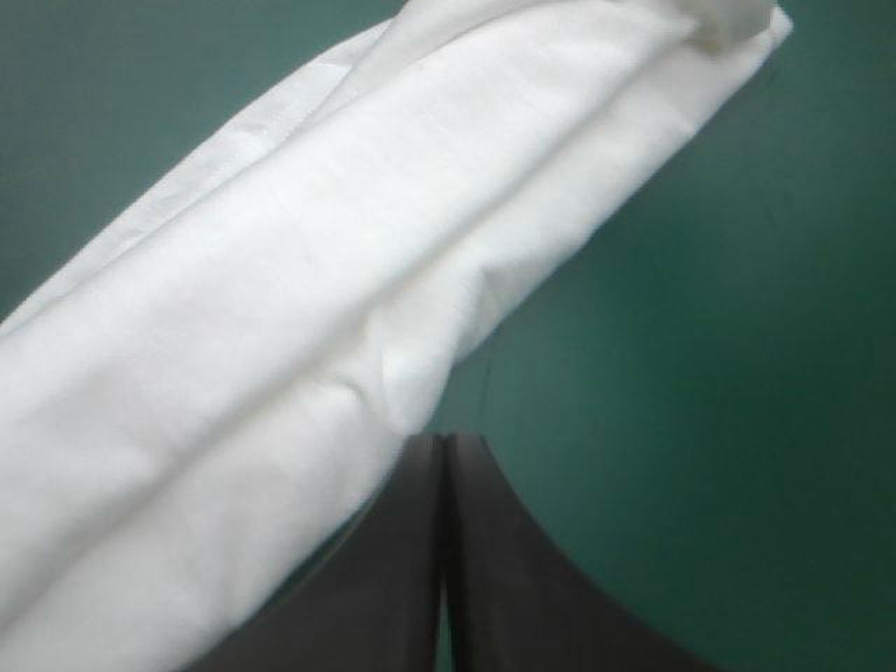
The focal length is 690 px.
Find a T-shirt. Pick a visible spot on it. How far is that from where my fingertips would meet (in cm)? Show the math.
Where the fingertips would meet: at (451, 483), depth ≈ 12.0 cm
T-shirt: at (324, 280), depth ≈ 22.4 cm
Ahead = object depth - fingertip depth = 22.4 - 12.0 = 10.4 cm
Right of the fingertips ≈ -4.0 cm
Down from the fingertips ≈ -3.8 cm
Straight-line distance = √(ahead² + right² + down²) = √(10.4² + (-4.0)² + (-3.8)²) = 11.8 cm
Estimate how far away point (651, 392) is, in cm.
25.8
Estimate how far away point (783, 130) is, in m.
0.30
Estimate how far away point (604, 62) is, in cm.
26.3
